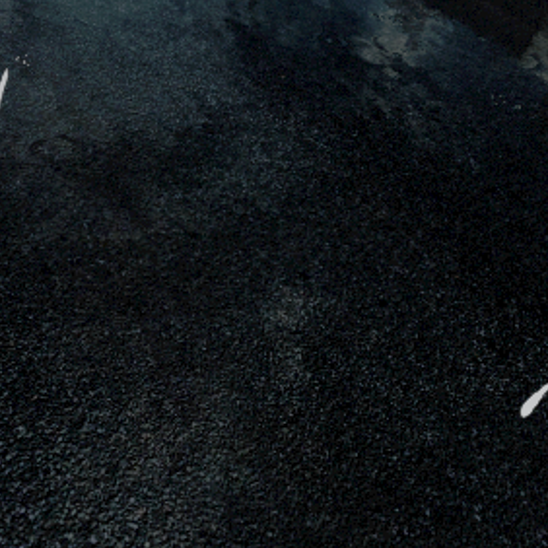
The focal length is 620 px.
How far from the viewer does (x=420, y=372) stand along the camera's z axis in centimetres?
190

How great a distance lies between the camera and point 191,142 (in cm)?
266

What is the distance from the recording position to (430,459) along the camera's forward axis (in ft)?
5.51

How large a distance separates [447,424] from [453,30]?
353cm

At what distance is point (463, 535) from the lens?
1535mm

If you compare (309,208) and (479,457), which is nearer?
(479,457)

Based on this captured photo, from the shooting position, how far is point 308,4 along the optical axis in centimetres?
425

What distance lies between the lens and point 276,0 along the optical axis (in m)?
4.20

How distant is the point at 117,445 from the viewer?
5.16 ft

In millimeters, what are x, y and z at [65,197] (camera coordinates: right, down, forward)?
(-740, -282, 2250)

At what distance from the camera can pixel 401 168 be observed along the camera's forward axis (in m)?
2.80

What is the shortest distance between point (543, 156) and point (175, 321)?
2.22 metres

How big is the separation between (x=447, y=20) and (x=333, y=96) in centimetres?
192

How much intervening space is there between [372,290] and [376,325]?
0.17 metres

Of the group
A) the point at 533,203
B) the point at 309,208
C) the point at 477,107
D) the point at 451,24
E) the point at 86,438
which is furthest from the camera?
the point at 451,24

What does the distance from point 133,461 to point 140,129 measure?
1.57 meters

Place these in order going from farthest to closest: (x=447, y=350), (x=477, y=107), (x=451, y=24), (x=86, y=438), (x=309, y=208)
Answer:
(x=451, y=24) > (x=477, y=107) > (x=309, y=208) > (x=447, y=350) > (x=86, y=438)

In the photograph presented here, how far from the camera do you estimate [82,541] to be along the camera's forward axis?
1.40 metres

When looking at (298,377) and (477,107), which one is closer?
(298,377)

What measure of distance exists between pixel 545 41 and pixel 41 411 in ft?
14.8

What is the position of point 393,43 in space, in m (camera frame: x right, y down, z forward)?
(0.79, -1.52, 3.97)

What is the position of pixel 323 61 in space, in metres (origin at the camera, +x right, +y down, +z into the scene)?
(0.30, -1.25, 3.56)

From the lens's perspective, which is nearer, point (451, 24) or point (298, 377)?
point (298, 377)
